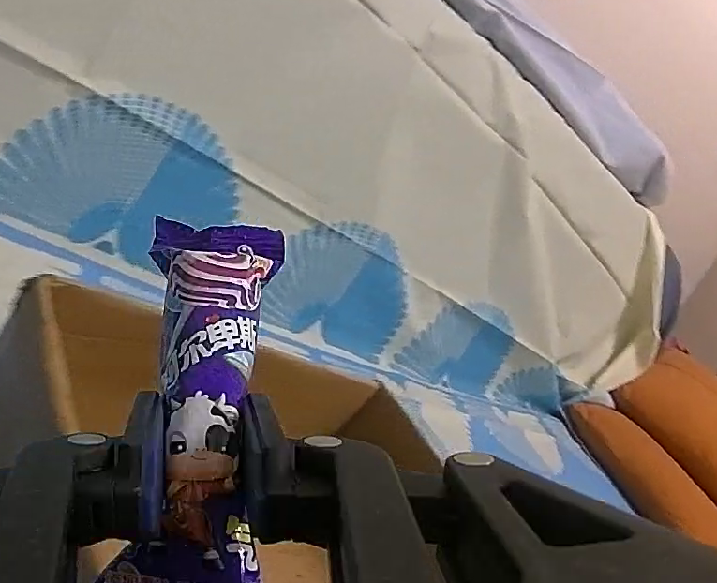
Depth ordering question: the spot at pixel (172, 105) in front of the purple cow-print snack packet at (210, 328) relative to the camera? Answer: No.
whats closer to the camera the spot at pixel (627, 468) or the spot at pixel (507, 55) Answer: The spot at pixel (507, 55).
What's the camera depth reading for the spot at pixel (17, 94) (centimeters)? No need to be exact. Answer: ~49 cm.
